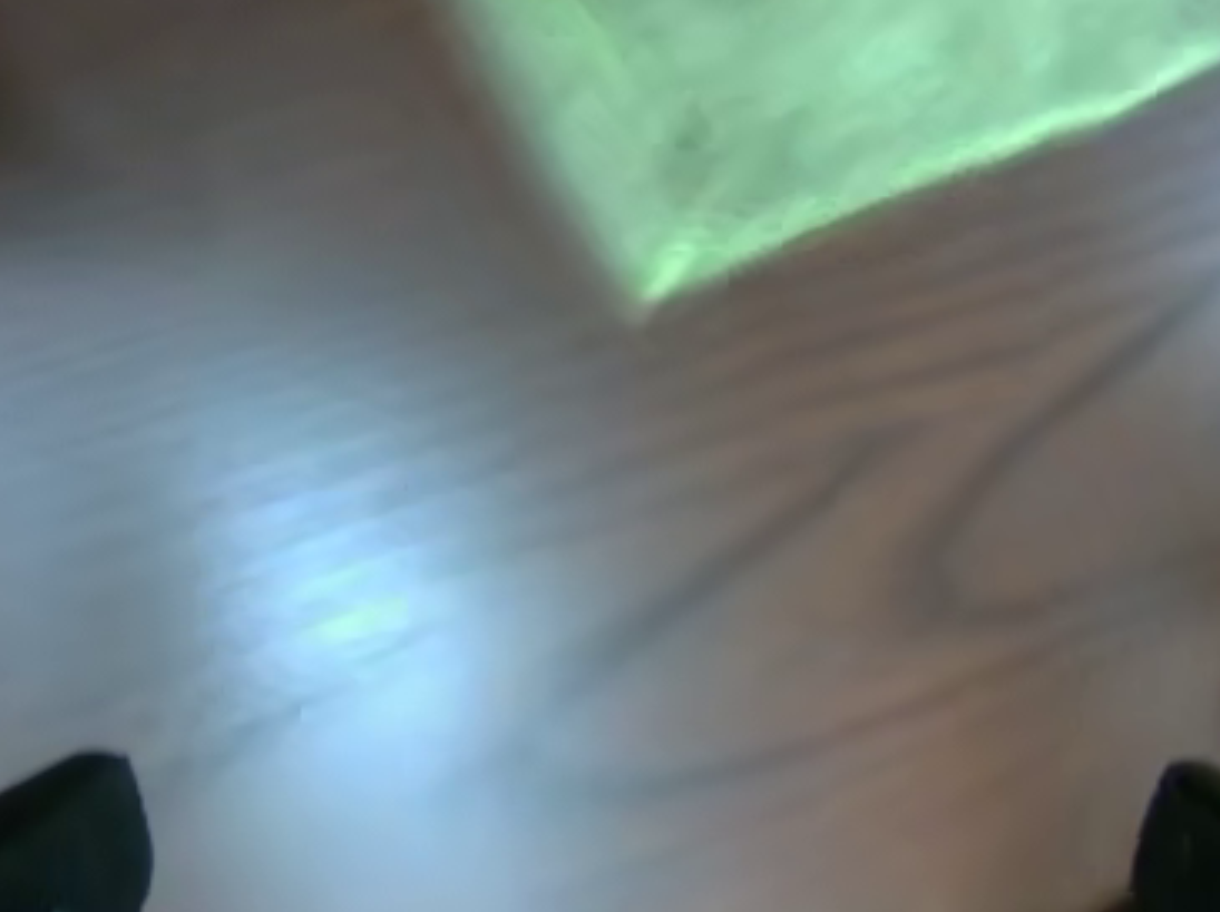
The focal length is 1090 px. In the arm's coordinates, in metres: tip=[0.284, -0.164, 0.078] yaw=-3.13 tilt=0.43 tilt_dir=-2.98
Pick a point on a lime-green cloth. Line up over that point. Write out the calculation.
Lime-green cloth: at (803, 11)
Going straight down, the gripper lands at: (385, 439)
Error right in the picture ≈ 0.071 m
Error up in the picture ≈ 0.062 m
Picture right, in the arm's axes = (cos(yaw), sin(yaw)) = (cos(-3.13), sin(-3.13)) = (-1.000, -0.012)
Picture up, in the arm's axes = (-sin(yaw), cos(yaw)) = (0.012, -1.000)
Move = error right × picture right + error up × picture up = 0.071 × (-1.000, -0.012) + 0.062 × (0.012, -1.000) = (-0.070, -0.063) m
Goal = tip + move = (0.284, -0.164) + (-0.070, -0.063) = (0.214, -0.227) m
Length of the move = √((-0.070)² + (-0.063)²) = 0.094 m
Lined up before moving (within 0.02 m)? 0.094 ≥ 0.02, so no
